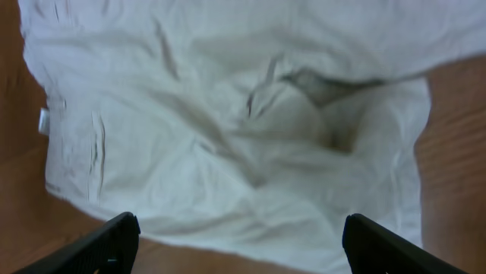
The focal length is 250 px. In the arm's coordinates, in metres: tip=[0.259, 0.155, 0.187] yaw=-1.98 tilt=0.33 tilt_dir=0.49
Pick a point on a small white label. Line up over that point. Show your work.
Small white label: pixel (44, 119)
Where the gripper would land: (287, 129)
Offset right in the picture ≈ -0.386 m
Offset up in the picture ≈ -0.007 m, after correcting for the viewing angle (in raw pixels, the point is above the landing spot)
Picture right, in the arm's axes = (cos(yaw), sin(yaw)) = (cos(-1.98), sin(-1.98)) = (-0.398, -0.917)
Picture up, in the arm's axes = (-sin(yaw), cos(yaw)) = (0.917, -0.398)
Move = offset right × picture right + offset up × picture up = -0.386 × (-0.398, -0.917) + (-0.007) × (0.917, -0.398) = (0.147, 0.357) m
Target = tip + move = (0.259, 0.155) + (0.147, 0.357) = (0.406, 0.512) m
Distance to move = √(0.147² + 0.357²) = 0.386 m
Already lined up (within 0.02 m)? 0.386 ≥ 0.02, so no
